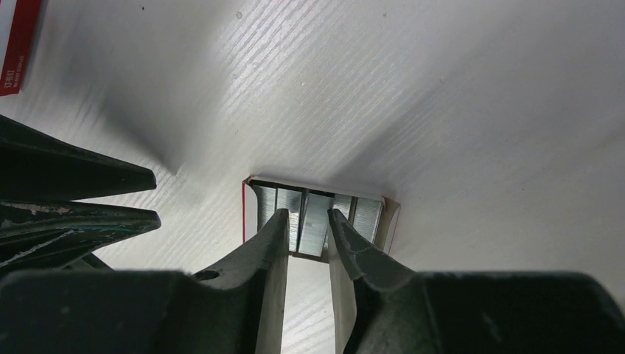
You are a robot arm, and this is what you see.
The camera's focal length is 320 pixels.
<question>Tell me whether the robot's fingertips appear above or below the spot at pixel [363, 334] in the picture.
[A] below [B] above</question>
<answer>B</answer>
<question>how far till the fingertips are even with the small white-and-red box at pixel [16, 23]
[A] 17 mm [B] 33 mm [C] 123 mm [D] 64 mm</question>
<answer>D</answer>
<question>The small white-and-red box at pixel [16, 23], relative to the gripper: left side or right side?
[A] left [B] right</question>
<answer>A</answer>
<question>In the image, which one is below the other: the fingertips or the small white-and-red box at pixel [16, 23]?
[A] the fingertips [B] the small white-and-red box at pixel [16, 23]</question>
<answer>A</answer>
